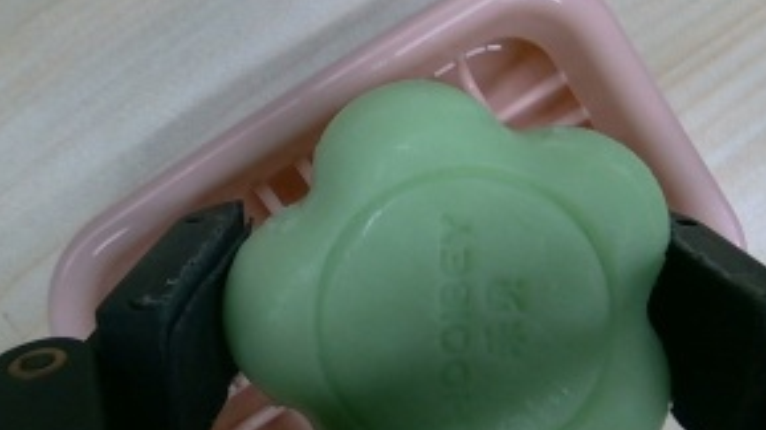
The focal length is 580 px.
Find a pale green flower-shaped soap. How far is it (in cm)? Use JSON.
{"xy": [438, 290], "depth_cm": 7.2}
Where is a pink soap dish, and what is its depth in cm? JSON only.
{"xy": [520, 38], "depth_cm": 12.6}
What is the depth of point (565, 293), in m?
0.072
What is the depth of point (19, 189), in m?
0.133
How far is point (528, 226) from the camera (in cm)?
7.2
